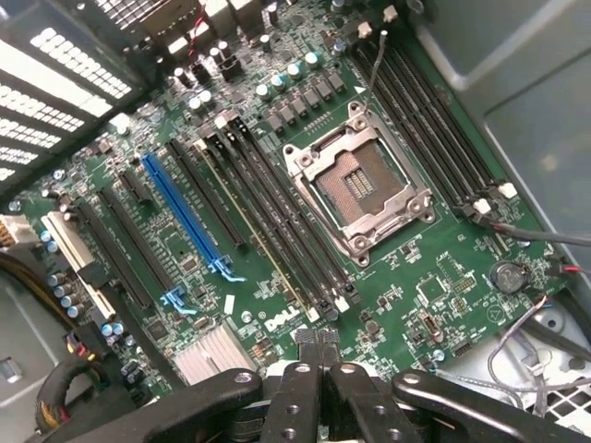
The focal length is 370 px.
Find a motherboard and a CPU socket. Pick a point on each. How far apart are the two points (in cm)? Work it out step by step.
Motherboard: pixel (302, 182), depth ≈ 26.1 cm
CPU socket: pixel (355, 177), depth ≈ 26.0 cm
Offset in the image plane ≈ 3.8 cm
Depth offset = 26.1 - 26.0 = 0.1 cm
Total distance = √(offset in the image plane² + depth offset²) = √(3.8² + 0.1²) = 3.8 cm
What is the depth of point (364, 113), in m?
0.26
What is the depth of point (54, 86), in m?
0.21
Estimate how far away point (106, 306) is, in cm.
25.7
